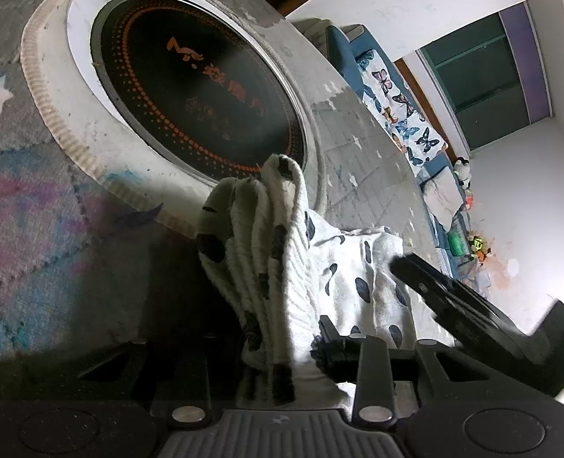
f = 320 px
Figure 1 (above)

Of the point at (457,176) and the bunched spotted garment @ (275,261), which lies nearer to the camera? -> bunched spotted garment @ (275,261)
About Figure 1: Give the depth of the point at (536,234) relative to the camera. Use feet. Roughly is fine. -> 8
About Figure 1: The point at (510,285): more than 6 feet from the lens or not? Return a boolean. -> true
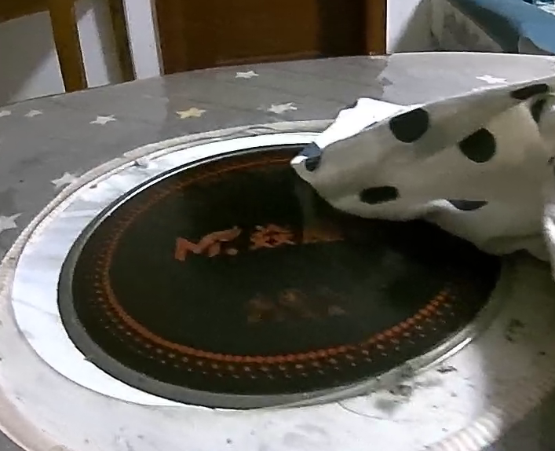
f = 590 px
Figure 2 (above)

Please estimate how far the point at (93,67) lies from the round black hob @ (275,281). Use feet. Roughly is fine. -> 7
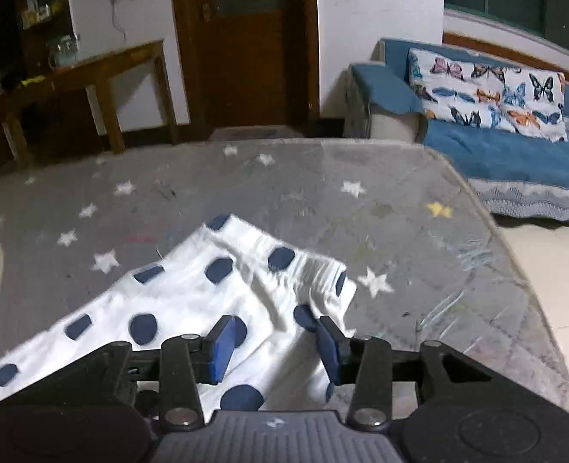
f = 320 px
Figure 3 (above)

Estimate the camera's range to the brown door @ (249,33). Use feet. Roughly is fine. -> 6
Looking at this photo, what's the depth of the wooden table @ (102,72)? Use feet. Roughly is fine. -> 4
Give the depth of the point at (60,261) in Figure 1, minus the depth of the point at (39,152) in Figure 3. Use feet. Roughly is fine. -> -7
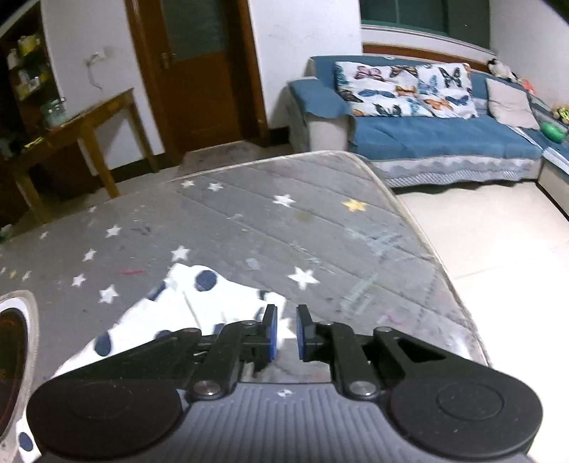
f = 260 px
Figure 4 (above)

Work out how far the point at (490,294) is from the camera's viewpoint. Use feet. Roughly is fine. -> 3
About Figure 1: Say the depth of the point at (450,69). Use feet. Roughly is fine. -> 9
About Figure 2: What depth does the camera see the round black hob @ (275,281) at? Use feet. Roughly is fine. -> 1
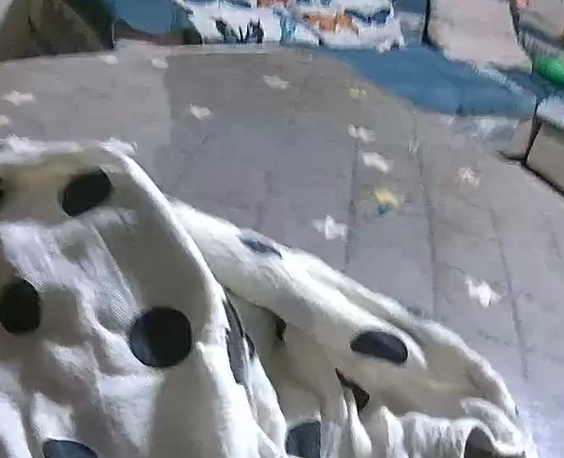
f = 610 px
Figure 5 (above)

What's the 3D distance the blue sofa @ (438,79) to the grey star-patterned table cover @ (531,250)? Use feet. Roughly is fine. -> 6
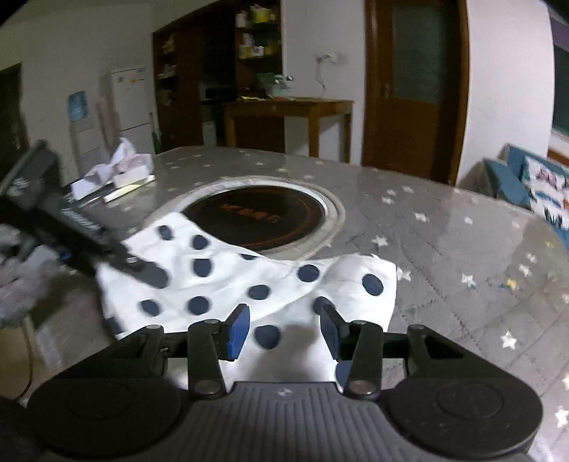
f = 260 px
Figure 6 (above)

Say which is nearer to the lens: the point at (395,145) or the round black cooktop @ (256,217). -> round black cooktop @ (256,217)
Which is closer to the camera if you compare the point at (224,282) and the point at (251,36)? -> point at (224,282)
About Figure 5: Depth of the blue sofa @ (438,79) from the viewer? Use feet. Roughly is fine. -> 7
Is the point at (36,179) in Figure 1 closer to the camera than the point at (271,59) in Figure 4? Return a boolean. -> true
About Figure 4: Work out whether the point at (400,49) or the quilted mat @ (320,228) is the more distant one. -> point at (400,49)
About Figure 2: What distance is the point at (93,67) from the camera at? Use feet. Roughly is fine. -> 7
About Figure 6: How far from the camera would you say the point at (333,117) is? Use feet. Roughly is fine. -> 7
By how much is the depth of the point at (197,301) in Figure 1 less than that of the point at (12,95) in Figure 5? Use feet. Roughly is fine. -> 1
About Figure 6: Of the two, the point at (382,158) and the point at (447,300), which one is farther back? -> point at (382,158)
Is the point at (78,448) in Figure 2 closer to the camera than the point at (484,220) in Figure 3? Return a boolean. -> true
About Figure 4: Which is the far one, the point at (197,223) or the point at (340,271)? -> point at (197,223)
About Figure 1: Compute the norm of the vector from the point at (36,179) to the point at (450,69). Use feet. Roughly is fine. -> 11
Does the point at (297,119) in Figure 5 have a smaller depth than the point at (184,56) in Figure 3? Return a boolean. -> true
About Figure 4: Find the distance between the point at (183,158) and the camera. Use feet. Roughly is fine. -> 7
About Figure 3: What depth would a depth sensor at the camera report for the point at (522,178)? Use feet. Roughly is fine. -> 4
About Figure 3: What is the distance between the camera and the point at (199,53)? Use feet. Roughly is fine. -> 6
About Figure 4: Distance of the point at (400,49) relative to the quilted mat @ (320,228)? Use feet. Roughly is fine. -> 8
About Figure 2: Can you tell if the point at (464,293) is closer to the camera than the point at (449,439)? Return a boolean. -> false
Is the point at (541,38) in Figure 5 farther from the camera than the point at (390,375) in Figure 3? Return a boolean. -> true
